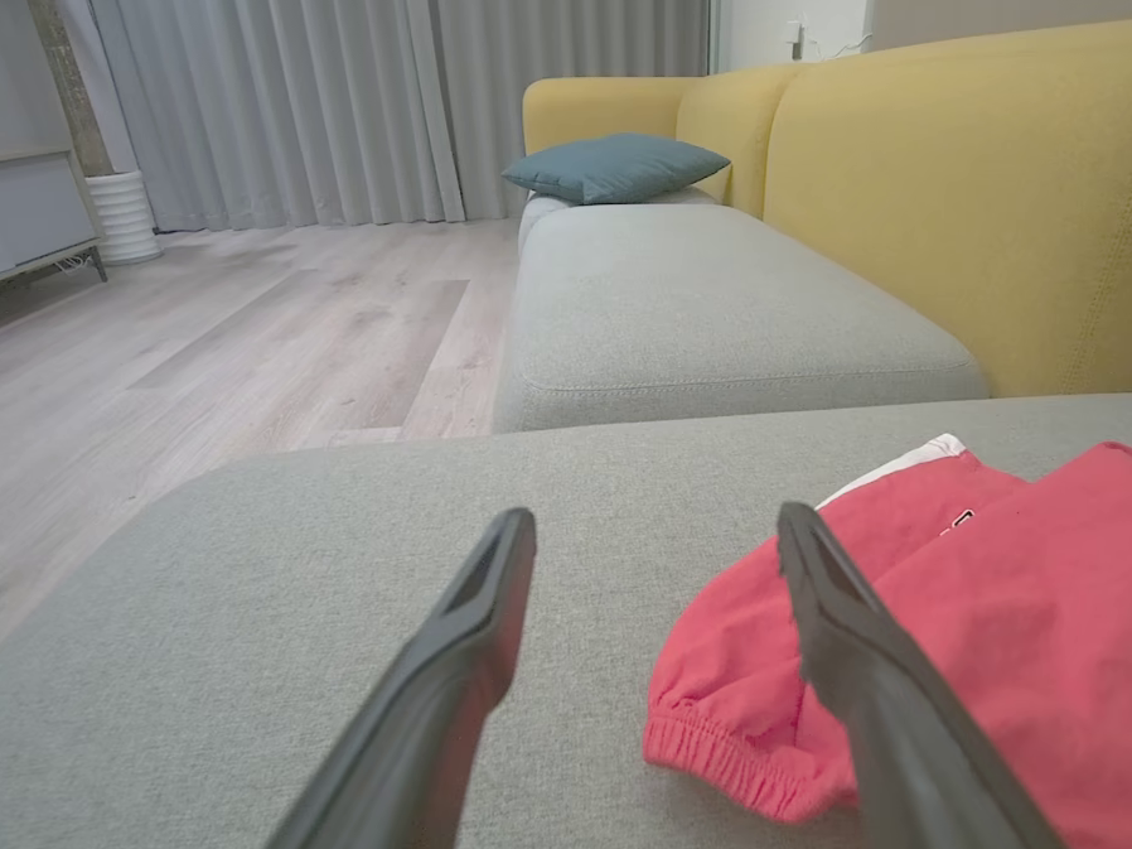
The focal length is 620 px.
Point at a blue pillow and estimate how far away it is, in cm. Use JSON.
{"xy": [615, 164], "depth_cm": 161.3}
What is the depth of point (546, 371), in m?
0.662
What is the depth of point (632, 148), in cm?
171.6
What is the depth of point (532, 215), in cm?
167.7
